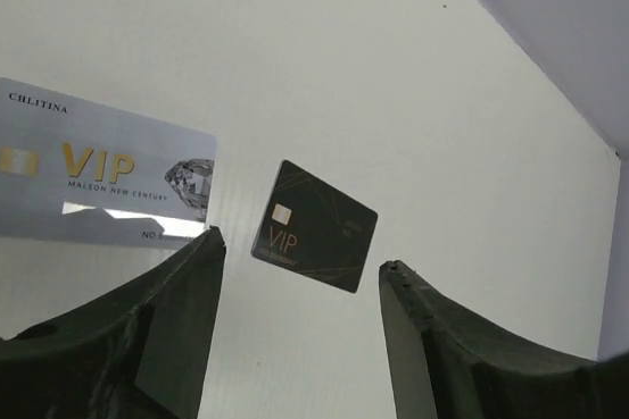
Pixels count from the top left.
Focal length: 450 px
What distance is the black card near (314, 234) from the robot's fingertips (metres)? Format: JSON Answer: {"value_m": 0.093}
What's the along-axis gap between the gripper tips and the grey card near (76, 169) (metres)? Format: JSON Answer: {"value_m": 0.032}
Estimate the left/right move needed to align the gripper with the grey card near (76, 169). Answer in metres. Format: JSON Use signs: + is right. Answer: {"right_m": -0.082}
